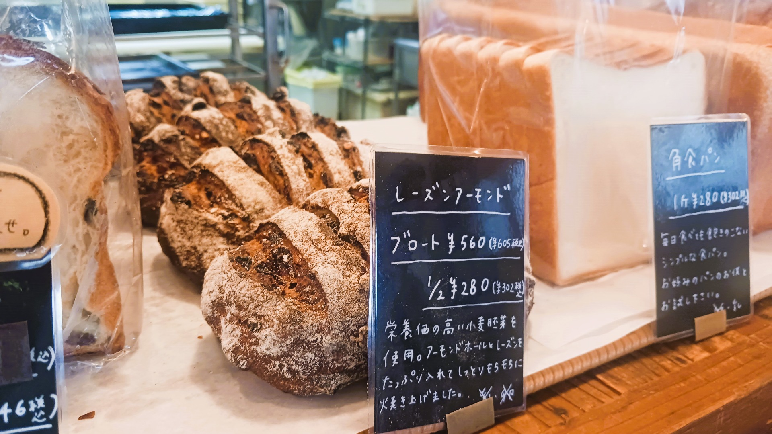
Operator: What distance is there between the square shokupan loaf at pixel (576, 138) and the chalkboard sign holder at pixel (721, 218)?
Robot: 0.092 meters
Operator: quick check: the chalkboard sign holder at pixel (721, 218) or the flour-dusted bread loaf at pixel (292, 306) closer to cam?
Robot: the flour-dusted bread loaf
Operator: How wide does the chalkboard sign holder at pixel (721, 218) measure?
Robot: 0.053 meters
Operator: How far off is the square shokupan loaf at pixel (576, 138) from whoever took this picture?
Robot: 0.469 meters
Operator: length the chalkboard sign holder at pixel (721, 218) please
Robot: 0.120 meters
